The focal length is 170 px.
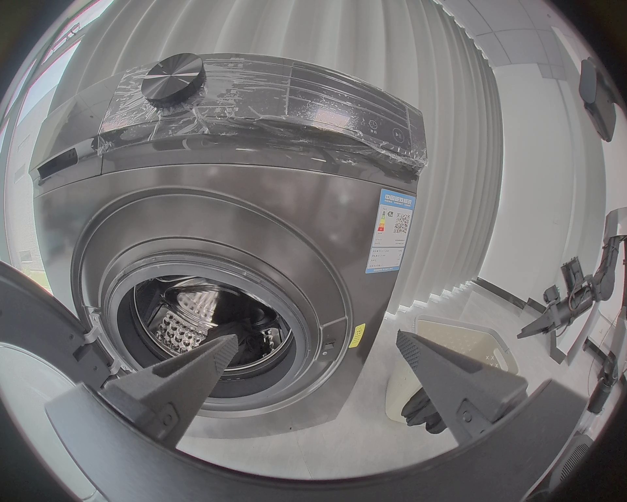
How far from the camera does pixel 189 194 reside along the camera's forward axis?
0.432ft

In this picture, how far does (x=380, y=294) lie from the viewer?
0.25 metres

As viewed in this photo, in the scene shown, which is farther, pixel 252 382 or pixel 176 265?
pixel 252 382

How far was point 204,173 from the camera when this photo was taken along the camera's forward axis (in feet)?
0.42

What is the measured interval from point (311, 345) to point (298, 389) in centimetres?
14.5

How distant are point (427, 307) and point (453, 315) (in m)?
0.23

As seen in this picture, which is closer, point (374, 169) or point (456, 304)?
point (374, 169)

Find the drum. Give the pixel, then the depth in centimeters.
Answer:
[196,321], 47.1 centimeters

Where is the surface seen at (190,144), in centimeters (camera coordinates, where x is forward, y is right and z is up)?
(11.2, -10.6, 9.2)

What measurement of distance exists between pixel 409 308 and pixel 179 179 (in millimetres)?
1402

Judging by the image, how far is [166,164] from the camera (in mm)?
112

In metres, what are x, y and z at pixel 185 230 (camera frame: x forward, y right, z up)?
(0.146, -0.127, 0.020)

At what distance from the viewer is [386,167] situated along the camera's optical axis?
174 millimetres

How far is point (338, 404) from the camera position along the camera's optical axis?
1.219 ft

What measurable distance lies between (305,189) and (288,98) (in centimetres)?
8.9

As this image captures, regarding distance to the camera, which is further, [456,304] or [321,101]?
[456,304]

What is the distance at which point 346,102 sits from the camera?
0.14m

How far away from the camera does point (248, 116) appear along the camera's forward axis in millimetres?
114
